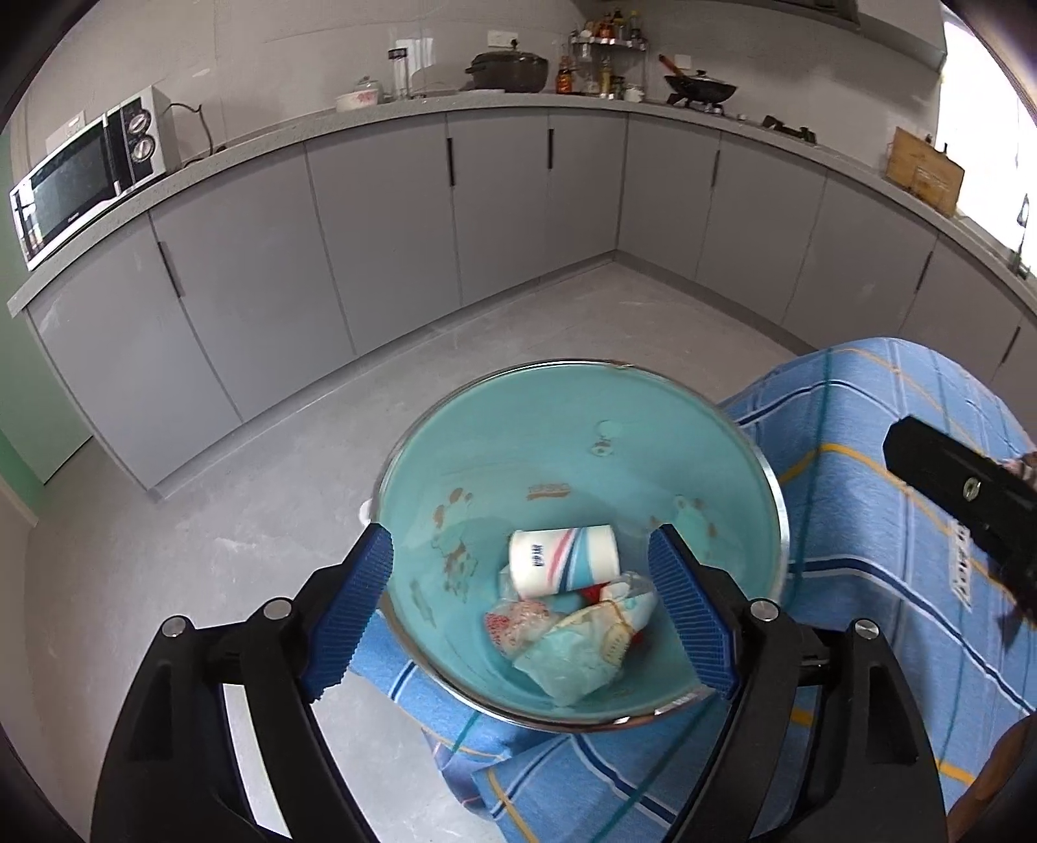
Query: What is the length of the white paper cup near (577, 557) at its widest or tallest, whichever is longer? In m, please. Reply in plain English.
Result: Around 0.092 m, longest side.
